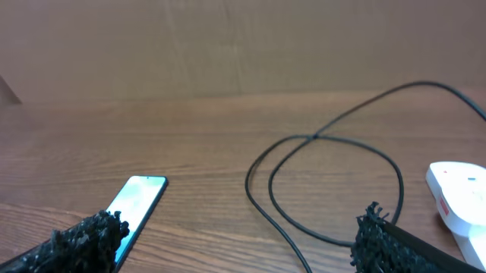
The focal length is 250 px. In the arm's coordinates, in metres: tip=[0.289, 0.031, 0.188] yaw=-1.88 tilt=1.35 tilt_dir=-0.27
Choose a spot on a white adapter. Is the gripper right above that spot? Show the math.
White adapter: at (456, 178)
Where the gripper would land: below the image
Gap right in the image ≈ 0.234 m
Gap up in the image ≈ 0.149 m
Image right, in the arm's axes = (cos(yaw), sin(yaw)) = (cos(-1.88), sin(-1.88)) = (-0.304, -0.953)
Image up, in the arm's axes = (-sin(yaw), cos(yaw)) = (0.953, -0.304)
Move = gap right · image right + gap up · image up = 0.234 · (-0.304, -0.953) + 0.149 · (0.953, -0.304) = (0.071, -0.268) m
Goal = tip + move = (0.289, 0.031) + (0.071, -0.268) = (0.360, -0.237) m
Distance to move = √(0.071² + (-0.268)²) = 0.277 m
Lined up (within 0.02 m)? 0.277 ≥ 0.02, so no
